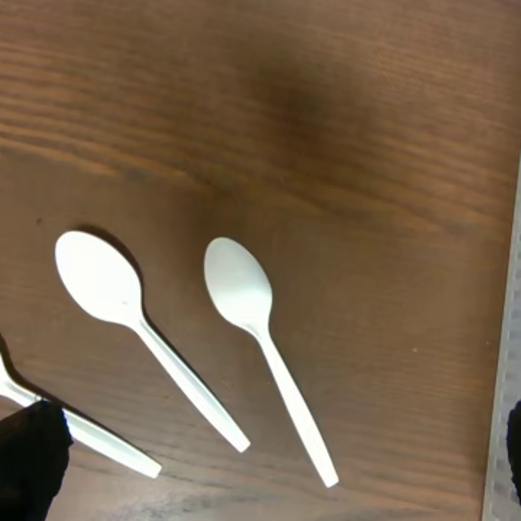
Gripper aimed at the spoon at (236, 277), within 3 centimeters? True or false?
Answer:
False.
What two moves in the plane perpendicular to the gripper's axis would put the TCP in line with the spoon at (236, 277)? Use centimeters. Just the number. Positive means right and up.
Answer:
(-2.9, -6.9)
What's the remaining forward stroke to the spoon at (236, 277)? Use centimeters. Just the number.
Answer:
19.5
